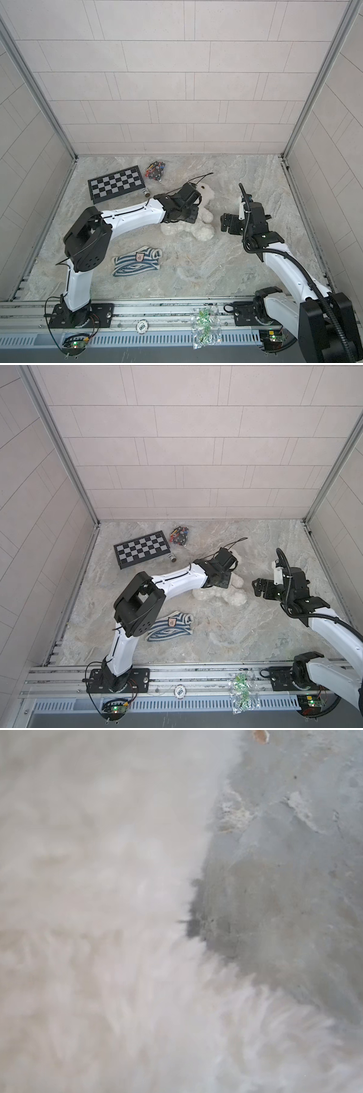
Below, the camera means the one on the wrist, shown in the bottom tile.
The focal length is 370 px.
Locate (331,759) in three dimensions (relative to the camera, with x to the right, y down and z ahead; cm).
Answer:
(7.0, -7.1, 22.5)

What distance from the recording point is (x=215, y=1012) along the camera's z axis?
0.098 m

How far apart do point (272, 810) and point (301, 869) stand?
31mm

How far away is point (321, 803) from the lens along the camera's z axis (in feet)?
0.718

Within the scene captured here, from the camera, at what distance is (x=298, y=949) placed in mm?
202

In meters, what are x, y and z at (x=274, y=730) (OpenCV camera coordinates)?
(0.042, -0.084, 0.214)

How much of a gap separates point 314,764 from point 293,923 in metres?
0.078

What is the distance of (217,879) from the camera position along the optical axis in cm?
19.0

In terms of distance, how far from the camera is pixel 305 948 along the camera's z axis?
8.00 inches

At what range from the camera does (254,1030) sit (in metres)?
0.102

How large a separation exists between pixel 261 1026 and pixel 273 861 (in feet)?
0.373

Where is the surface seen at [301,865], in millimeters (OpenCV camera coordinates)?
(54, -20, 209)

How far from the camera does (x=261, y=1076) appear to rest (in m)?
0.100

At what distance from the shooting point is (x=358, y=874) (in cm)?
22.1

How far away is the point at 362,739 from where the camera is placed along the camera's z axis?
234 mm
